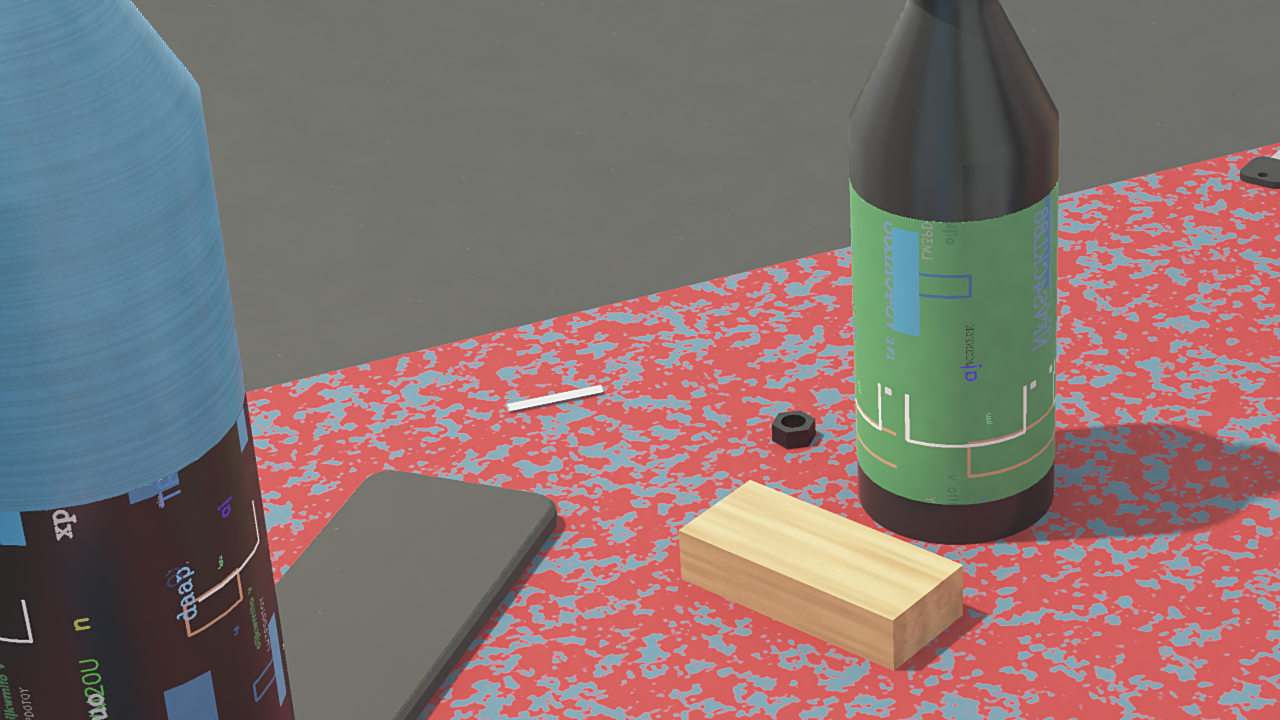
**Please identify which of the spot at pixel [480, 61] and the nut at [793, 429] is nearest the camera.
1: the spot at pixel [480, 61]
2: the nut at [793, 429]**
2

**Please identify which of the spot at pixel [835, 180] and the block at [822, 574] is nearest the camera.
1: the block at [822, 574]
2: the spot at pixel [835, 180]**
1

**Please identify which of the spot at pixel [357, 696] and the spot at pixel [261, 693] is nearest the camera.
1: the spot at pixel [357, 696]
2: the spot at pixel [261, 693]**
2

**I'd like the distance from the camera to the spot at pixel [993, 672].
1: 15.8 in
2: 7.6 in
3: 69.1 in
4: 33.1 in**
4

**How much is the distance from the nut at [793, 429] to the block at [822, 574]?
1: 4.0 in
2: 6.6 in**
1

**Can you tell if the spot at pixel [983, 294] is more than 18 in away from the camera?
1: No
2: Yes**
2

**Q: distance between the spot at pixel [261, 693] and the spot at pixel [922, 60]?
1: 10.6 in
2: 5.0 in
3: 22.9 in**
1

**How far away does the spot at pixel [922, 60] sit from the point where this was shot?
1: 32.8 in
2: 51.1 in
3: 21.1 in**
1

